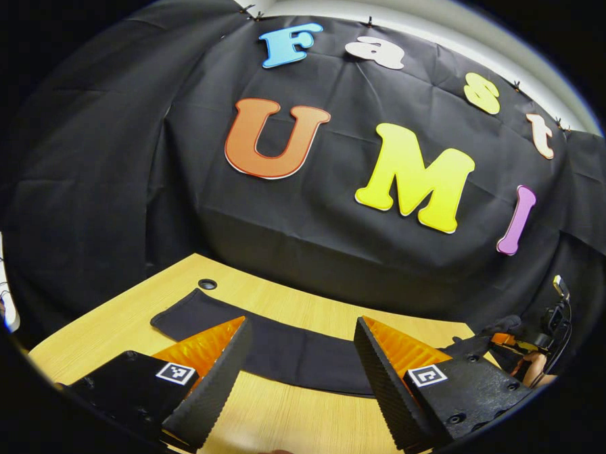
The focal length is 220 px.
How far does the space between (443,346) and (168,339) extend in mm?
728

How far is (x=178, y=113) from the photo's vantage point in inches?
22.43

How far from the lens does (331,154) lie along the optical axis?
0.568 m

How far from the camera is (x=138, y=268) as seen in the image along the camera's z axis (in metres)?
0.652

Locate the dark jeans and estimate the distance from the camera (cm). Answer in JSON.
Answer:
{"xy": [284, 349], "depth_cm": 36.8}

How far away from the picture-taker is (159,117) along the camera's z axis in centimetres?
54.1

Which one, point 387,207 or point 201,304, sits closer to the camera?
point 201,304

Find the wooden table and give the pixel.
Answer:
(311, 427)

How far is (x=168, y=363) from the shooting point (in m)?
0.063

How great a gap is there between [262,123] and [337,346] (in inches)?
27.95

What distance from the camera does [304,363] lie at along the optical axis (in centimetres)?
33.9

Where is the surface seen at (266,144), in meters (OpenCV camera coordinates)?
(-0.107, -0.278, 0.588)

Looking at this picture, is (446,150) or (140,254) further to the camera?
(140,254)

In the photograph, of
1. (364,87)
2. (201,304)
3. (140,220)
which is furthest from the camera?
(140,220)

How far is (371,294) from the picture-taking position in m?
0.631

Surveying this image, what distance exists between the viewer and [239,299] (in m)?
0.509

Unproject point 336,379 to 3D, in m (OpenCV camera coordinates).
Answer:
(0.061, 0.325, 0.308)

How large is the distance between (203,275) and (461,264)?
2.651 ft

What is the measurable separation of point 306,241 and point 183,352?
0.539 metres
